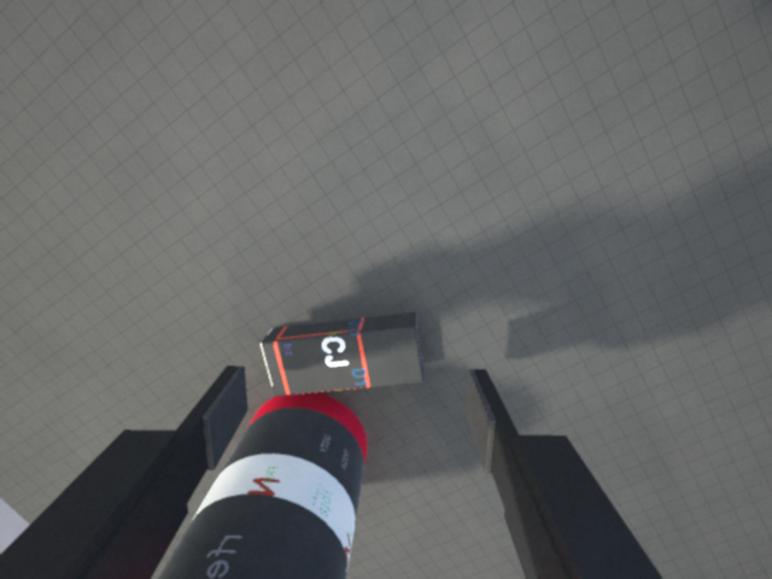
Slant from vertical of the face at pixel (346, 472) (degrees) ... 0
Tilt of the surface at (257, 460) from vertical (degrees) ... 0
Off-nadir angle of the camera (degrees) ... 20
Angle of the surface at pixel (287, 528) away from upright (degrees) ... 0
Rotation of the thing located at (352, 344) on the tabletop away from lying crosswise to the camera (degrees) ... 9
